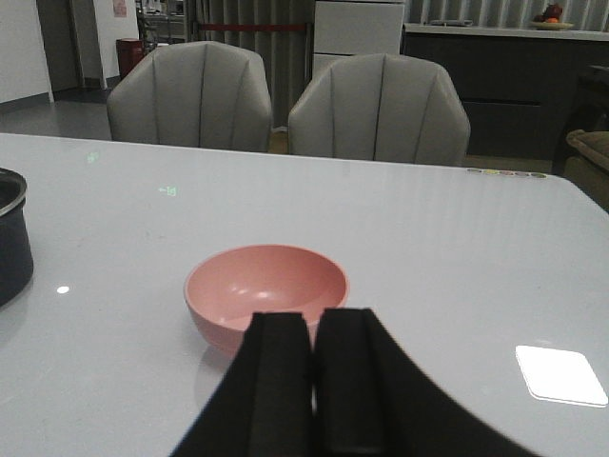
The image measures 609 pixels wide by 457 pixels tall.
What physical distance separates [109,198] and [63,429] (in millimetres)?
431

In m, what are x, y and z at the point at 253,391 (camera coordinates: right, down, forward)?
(-0.008, 0.030, 0.082)

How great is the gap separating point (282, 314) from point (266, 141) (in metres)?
1.229

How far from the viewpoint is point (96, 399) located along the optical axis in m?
0.343

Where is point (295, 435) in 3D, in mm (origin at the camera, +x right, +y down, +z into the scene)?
(-1, 34, 74)

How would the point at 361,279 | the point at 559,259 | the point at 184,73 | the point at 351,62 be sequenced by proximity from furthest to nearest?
1. the point at 184,73
2. the point at 351,62
3. the point at 559,259
4. the point at 361,279

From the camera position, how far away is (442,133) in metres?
1.224

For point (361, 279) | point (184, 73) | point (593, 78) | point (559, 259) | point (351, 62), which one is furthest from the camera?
point (593, 78)

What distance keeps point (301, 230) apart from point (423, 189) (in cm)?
26.8

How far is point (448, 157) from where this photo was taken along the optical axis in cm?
121.3

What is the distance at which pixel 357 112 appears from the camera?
1.327m

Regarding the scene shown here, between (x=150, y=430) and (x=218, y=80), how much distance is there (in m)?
1.222

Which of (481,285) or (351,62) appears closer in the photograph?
(481,285)

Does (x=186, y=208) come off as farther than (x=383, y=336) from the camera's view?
Yes

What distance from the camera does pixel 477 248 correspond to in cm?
59.1

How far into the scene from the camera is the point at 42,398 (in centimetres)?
34.2

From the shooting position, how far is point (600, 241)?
62.8cm

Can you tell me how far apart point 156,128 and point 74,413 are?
120.0cm

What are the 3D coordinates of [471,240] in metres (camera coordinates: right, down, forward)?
(0.222, 0.030, 0.614)

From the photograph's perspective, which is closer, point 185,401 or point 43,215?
point 185,401

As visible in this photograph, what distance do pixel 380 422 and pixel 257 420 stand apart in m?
0.021

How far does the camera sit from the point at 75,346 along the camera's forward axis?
39.4 centimetres

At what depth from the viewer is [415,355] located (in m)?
0.400
